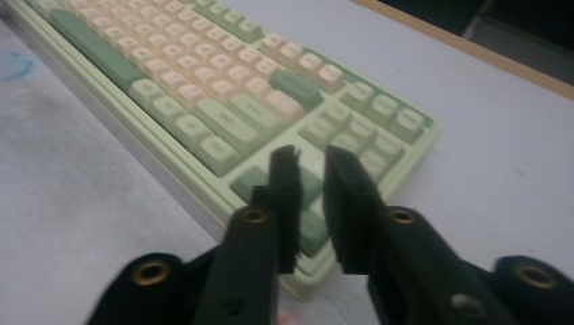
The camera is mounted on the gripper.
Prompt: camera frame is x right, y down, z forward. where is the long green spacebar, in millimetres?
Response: [-129, -78, 205]

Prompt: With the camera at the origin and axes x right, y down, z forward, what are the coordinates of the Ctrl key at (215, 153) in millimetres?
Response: [-37, -5, 160]

